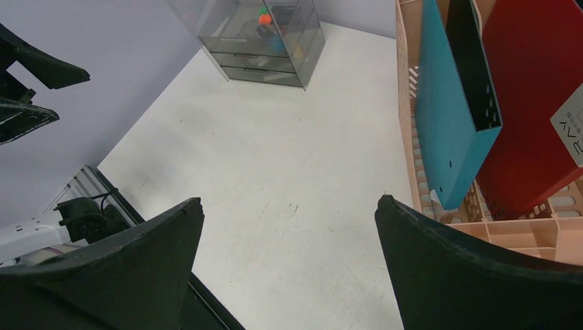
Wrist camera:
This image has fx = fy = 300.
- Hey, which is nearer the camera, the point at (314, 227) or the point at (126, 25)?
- The point at (314, 227)
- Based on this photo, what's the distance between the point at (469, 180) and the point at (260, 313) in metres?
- Roughly 0.414 m
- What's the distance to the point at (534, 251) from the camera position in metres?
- Roughly 0.411 m
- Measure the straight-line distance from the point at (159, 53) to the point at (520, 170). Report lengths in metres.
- Roughly 0.969 m
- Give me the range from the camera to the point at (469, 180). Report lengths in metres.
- Roughly 0.328 m
